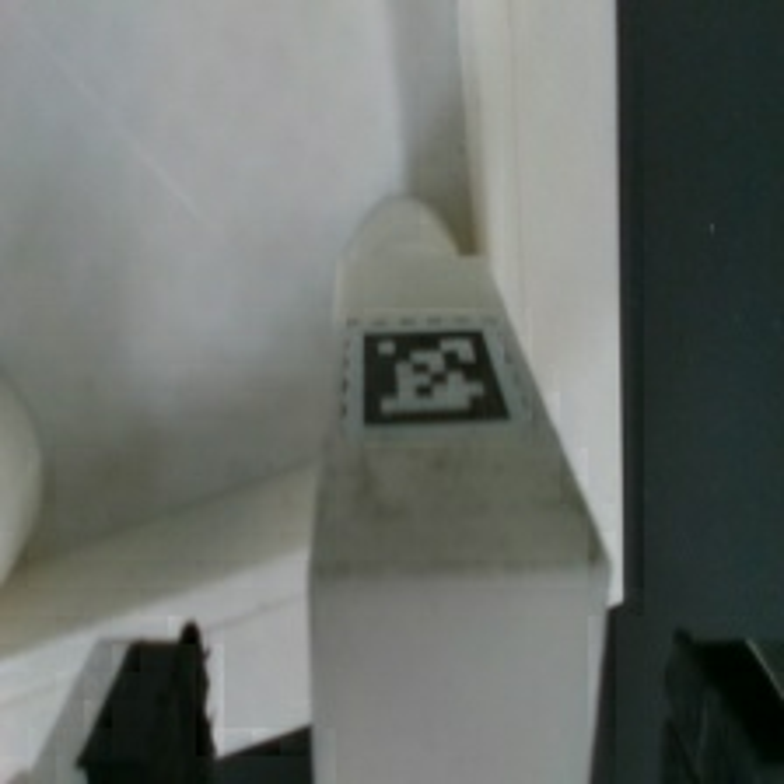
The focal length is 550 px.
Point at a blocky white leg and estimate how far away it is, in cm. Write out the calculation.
Position in the image: (449, 526)
Edges: (320, 490), (582, 490)
Size in the image = 582 − 320 = 262 px
Physical size ≈ 3.1 cm
Depth = focal length × physical size / size in the image = 550 × 3.1 / 262 = 6.5 cm
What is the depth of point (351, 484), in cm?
6.8
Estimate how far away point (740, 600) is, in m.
0.176
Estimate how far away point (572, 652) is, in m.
0.061
